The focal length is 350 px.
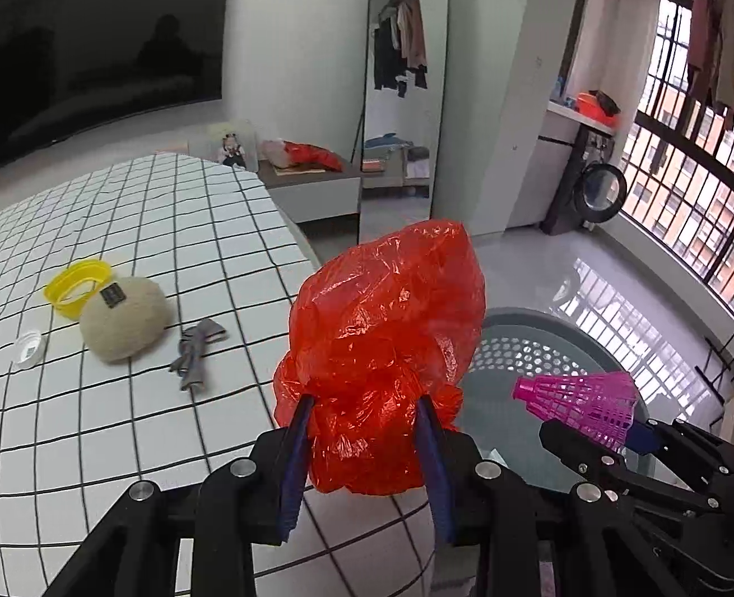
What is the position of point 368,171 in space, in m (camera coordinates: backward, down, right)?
(-1.500, -0.580, 0.007)

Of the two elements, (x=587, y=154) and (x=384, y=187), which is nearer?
(x=384, y=187)

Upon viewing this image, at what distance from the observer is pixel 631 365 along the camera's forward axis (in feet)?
4.35

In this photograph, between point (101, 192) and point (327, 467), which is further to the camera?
point (101, 192)

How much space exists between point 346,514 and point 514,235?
2.20 m

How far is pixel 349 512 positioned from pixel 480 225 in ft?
5.78

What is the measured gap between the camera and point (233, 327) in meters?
0.25

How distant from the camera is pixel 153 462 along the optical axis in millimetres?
160

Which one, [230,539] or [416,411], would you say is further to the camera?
[416,411]

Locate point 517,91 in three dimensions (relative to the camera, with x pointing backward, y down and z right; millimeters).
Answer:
(-1229, -938, 669)

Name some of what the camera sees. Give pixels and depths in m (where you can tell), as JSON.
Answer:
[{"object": "yellow ring-shaped lid", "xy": [77, 285]}, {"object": "white cap", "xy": [28, 347]}, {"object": "grid-patterned bench", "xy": [86, 447], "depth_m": 0.152}, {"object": "beige round pouch", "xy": [126, 319], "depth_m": 0.196}, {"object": "small grey scrap", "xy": [196, 353], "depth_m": 0.212}, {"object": "red plastic bag", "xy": [382, 357], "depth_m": 0.104}]

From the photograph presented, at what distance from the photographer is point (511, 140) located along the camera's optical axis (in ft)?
4.66

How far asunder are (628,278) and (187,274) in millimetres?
2692

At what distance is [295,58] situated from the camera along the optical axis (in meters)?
1.14

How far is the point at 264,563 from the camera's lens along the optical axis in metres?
0.13

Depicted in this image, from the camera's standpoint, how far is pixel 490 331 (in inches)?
13.92

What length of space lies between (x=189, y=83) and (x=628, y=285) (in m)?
2.78

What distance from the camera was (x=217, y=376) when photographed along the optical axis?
0.704 feet
